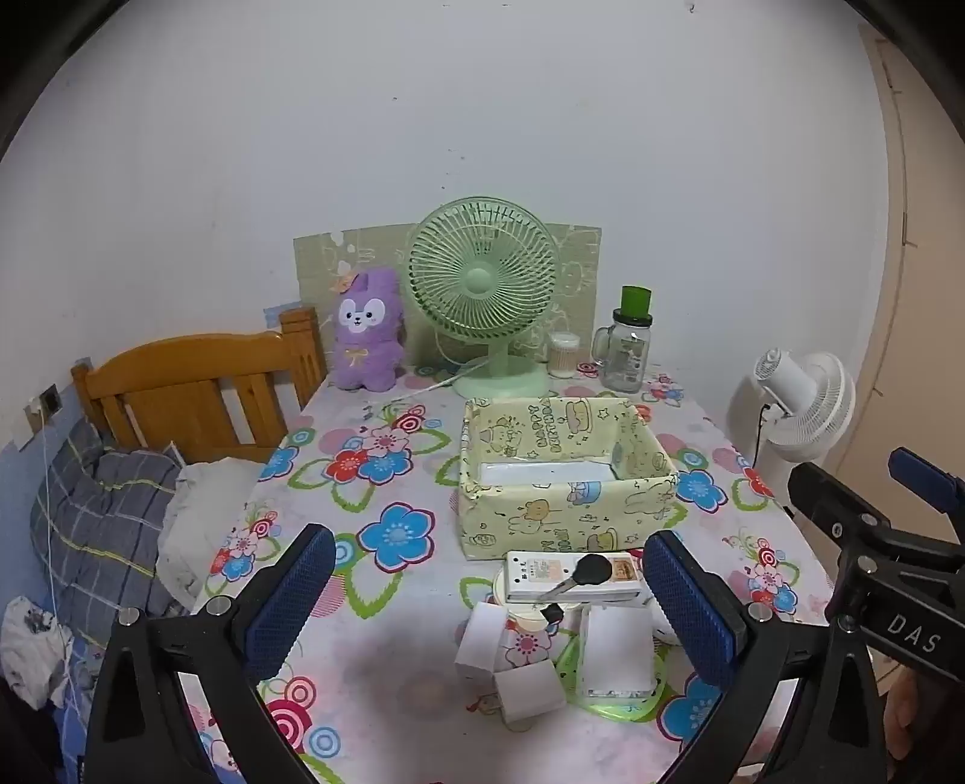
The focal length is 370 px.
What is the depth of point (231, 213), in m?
0.532
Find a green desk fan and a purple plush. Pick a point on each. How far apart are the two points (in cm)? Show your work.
Green desk fan: pixel (480, 262), depth ≈ 44.5 cm
Purple plush: pixel (367, 357), depth ≈ 61.7 cm
Gap in the image plane ≈ 22.1 cm
Depth gap = 61.7 - 44.5 = 17.2 cm
Straight-line distance = √(gap in the image plane² + depth gap²) = √(22.1² + 17.2²) = 28.0 cm
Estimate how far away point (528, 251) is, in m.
0.438
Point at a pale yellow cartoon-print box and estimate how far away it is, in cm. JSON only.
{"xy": [561, 515], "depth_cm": 30.4}
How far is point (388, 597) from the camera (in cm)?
30.8
